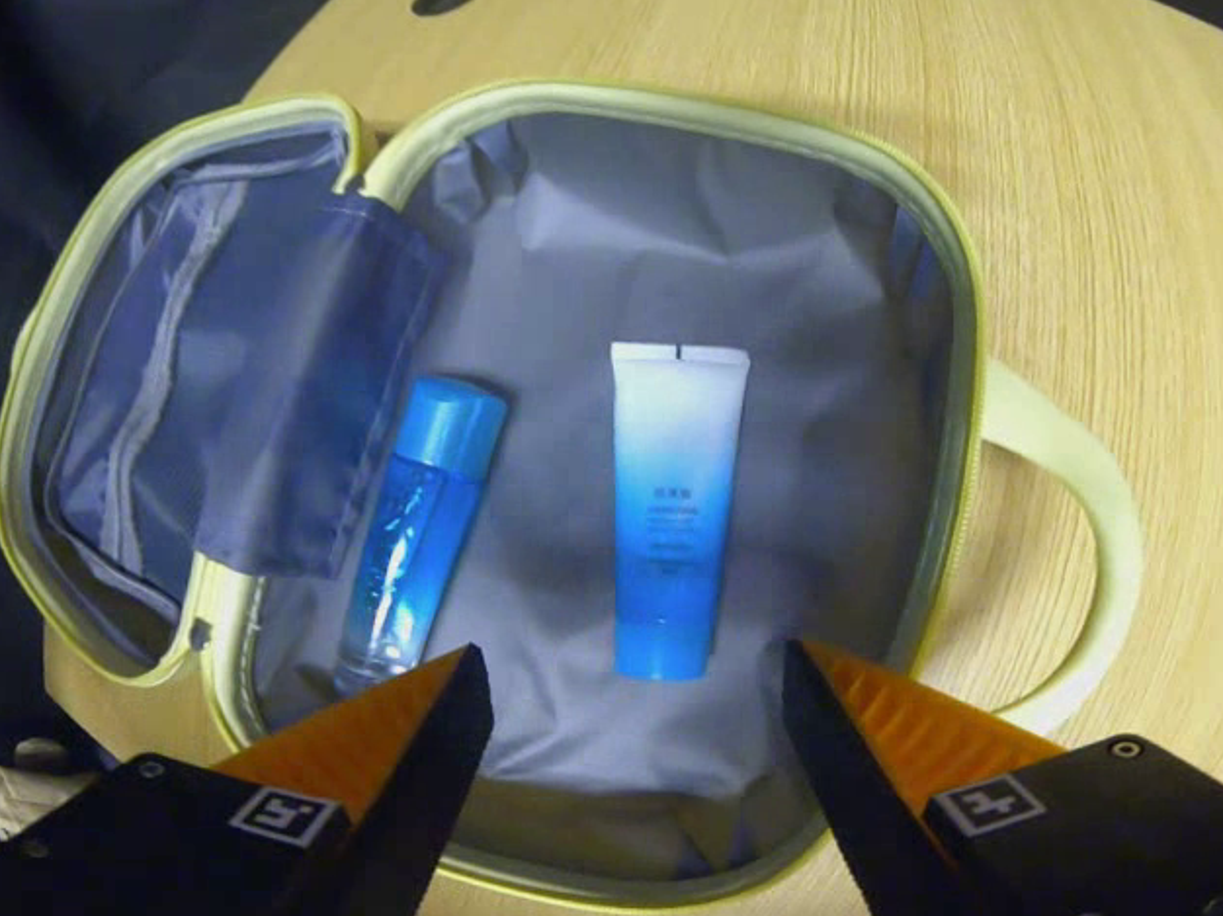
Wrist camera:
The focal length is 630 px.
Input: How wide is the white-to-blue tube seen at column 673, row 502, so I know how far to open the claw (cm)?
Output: 3.7 centimeters
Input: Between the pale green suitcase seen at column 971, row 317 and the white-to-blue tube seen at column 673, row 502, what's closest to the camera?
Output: the pale green suitcase
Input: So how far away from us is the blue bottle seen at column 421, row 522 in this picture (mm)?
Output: 214 millimeters
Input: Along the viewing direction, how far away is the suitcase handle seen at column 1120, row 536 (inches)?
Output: 4.9 inches
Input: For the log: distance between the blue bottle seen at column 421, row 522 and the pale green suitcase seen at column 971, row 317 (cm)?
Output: 19.4 centimeters
